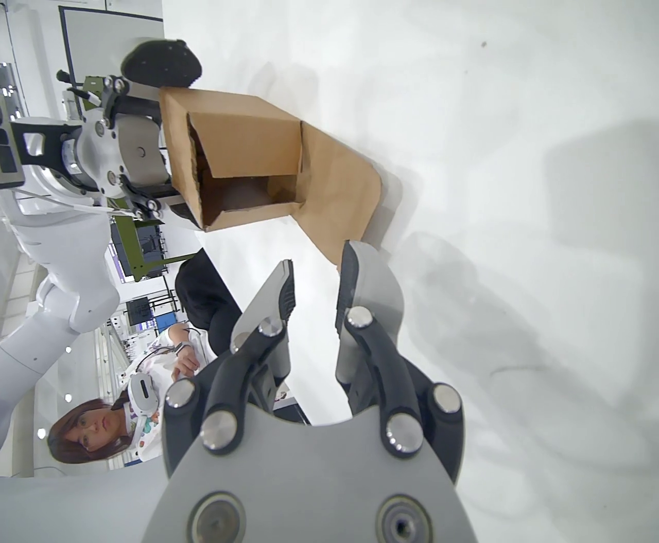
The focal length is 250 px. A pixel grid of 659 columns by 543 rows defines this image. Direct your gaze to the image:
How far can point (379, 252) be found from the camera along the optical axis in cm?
15.9

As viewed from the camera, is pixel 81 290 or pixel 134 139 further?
pixel 81 290

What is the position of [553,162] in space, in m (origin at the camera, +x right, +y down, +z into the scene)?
(0.082, -0.033, 0.082)

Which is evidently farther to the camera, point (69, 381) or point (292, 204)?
point (69, 381)

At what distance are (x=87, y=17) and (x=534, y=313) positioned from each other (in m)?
1.729

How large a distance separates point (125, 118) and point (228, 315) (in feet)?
2.091

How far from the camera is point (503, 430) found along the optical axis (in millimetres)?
118

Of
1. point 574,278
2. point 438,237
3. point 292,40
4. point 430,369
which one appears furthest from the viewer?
point 292,40

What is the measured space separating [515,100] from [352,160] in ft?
0.270

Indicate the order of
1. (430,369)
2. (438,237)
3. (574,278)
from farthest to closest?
(430,369), (438,237), (574,278)

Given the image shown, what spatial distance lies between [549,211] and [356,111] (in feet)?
0.371

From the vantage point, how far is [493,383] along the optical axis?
0.387 ft

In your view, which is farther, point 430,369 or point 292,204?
point 292,204

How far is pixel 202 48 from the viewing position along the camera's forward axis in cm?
28.5

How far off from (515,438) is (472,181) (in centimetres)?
13.0

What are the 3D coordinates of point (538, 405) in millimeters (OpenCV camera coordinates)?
(98, 69, 103)

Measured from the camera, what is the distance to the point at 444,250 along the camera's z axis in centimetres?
12.4

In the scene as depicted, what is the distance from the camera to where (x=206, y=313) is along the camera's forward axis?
72.1 centimetres

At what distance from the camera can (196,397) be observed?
2.59 inches

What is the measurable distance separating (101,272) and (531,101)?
1.848 ft

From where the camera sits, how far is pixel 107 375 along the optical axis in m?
4.519

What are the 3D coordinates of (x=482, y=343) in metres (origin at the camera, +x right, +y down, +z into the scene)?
(0.079, 0.044, 0.119)

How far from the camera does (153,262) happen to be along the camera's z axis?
0.985 meters
